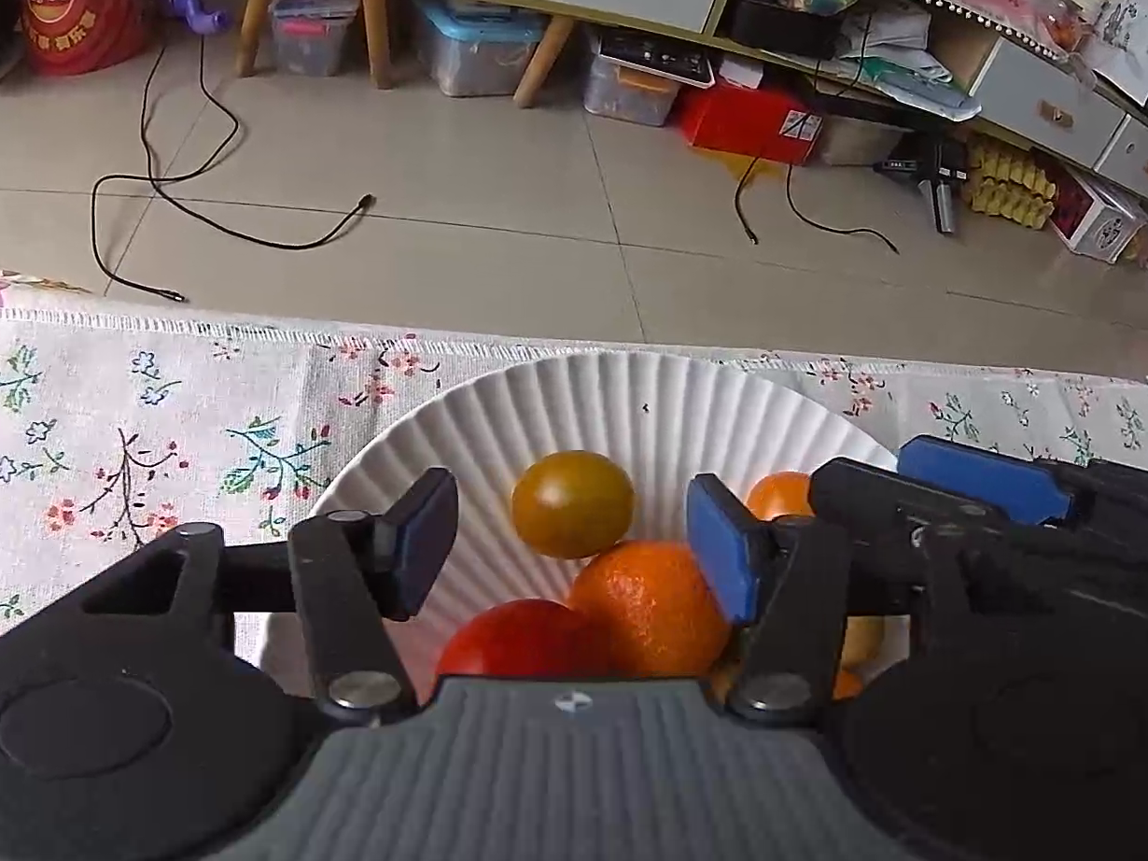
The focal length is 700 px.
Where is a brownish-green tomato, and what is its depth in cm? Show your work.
Position in the image: (574, 499)
Edges: (511, 505), (633, 505)
Apparent size = 633 - 511 = 122 px
True size: about 2.9 cm
Depth = focal length * true size / apparent size = 700 * 2.9 / 122 = 16.6 cm
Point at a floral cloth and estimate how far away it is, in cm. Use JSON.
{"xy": [35, 436], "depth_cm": 17.2}
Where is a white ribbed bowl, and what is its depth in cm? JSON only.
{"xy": [667, 419], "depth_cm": 20.3}
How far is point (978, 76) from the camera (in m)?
1.008
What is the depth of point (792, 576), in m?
0.083
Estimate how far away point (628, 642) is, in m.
0.146
